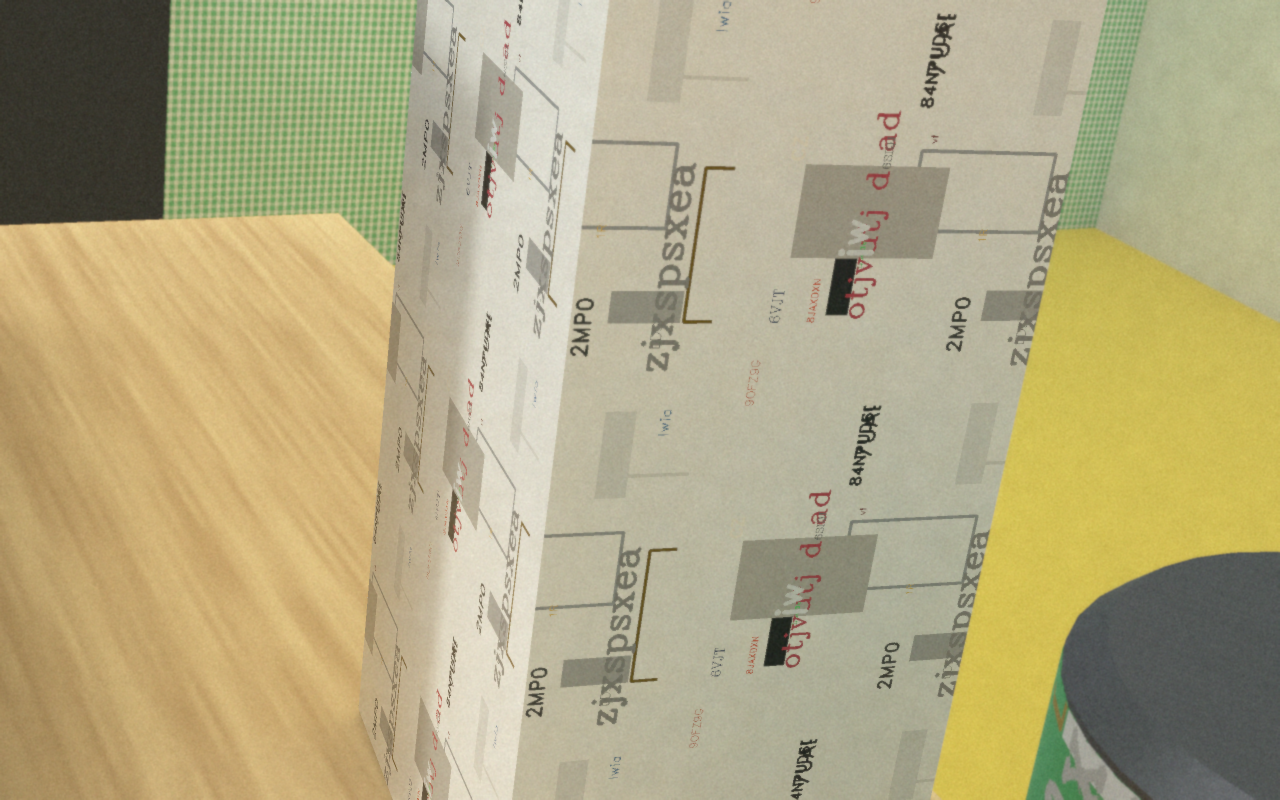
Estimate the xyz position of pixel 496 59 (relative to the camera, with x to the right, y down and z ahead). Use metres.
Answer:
(-0.021, -0.049, 0.280)

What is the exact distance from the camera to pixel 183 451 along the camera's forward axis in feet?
1.539

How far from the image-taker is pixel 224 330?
1.774 ft

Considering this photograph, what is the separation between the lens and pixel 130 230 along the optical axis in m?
0.604

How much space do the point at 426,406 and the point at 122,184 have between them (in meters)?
0.586

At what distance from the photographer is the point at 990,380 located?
0.278 m

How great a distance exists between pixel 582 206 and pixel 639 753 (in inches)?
3.36

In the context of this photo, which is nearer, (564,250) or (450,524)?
(564,250)

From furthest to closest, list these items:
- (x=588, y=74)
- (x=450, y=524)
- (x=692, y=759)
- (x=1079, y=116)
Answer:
(x=450, y=524) > (x=692, y=759) > (x=1079, y=116) > (x=588, y=74)

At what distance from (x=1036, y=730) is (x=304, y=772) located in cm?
173.7

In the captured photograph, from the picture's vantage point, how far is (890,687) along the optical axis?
0.295 m

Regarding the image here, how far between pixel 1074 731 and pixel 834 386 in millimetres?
78

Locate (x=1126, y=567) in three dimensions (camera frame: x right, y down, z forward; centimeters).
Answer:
(59.1, 20.4, 238.1)

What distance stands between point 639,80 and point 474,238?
0.059m

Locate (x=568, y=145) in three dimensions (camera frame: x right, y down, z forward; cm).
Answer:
(-0.9, -3.3, 25.1)

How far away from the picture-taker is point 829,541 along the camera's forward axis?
0.280 metres

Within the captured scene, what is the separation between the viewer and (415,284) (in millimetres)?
327

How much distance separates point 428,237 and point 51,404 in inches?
7.91

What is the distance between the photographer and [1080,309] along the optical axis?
325.0 cm

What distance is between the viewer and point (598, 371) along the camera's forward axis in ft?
0.840

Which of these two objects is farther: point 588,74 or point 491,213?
point 491,213

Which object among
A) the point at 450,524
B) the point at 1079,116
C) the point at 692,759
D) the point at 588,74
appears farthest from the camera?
the point at 450,524
